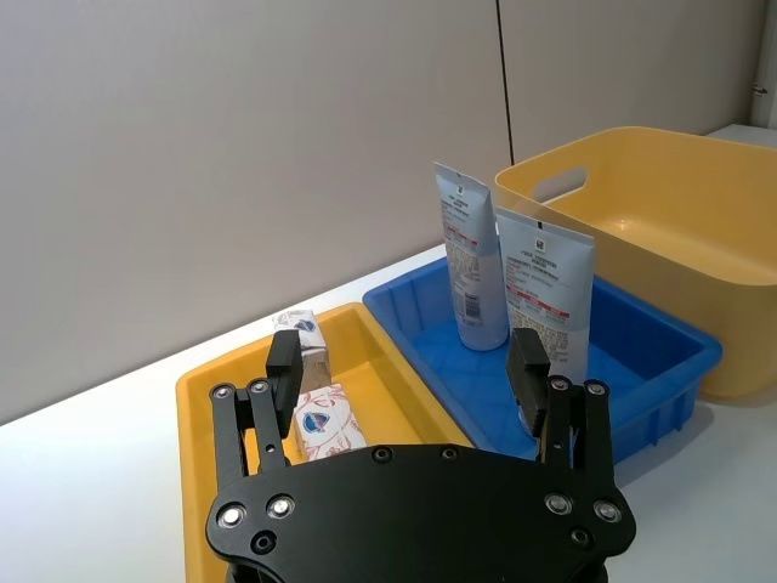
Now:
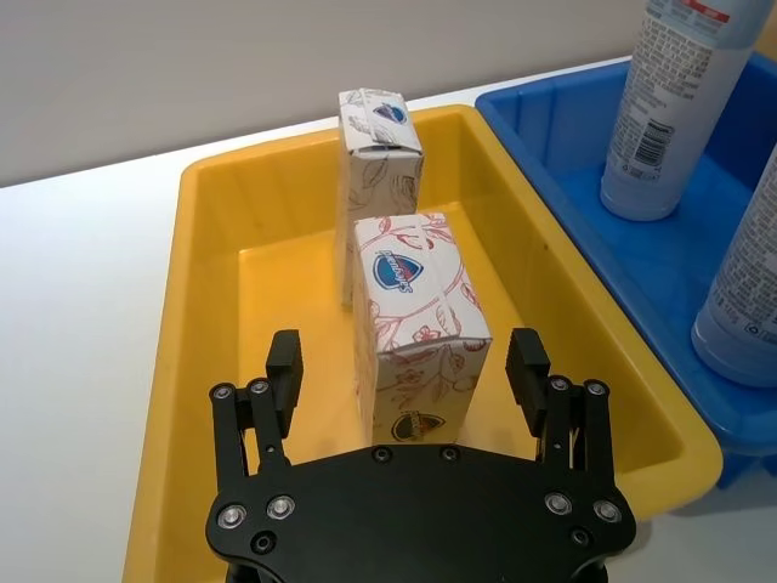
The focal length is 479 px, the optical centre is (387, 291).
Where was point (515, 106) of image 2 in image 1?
[389, 296]
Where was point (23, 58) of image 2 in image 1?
[52, 324]
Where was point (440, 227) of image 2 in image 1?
[338, 392]
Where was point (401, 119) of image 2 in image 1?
[311, 328]
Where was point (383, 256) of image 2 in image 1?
[308, 415]
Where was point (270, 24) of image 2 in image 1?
[220, 268]
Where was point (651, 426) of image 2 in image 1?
hidden
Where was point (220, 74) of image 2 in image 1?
[189, 305]
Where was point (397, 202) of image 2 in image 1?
[318, 378]
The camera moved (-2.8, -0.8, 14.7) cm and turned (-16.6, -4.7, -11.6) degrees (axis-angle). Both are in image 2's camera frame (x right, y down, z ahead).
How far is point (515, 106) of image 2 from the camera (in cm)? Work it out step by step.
Match in image 1: (389, 296)
Lens distortion: small
Corrected for the turn = (389, 296) rotated by (16.6, 4.7, 11.6) degrees = (443, 159)
Shift in x = 443 − 515 = -72 px
Pixels from centre = 443 − 387 = 56 px
Depth = (focal length × move right − pixels from centre × move ahead) ÷ shift = (479 × (-2.8) − 56 × 14.7) ÷ (-72) = (-1341.2 − 823.2) ÷ (-72) = -2164.4 ÷ (-72) = 30.1 cm
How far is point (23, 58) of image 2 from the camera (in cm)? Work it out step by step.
Match in image 1: (52, 324)
Lens distortion: small
Corrected for the turn = (52, 324) rotated by (16.6, 4.7, 11.6) degrees = (109, 122)
Shift in x = 109 − 23 = 86 px
Pixels from centre = 109 − 387 = -278 px
Depth = (focal length × move right − pixels from centre × move ahead) ÷ shift = (479 × (-2.8) − (-278) × 14.7) ÷ 86 = (-1341.2 − (-4086.6)) ÷ 86 = 2745.4 ÷ 86 = 31.9 cm
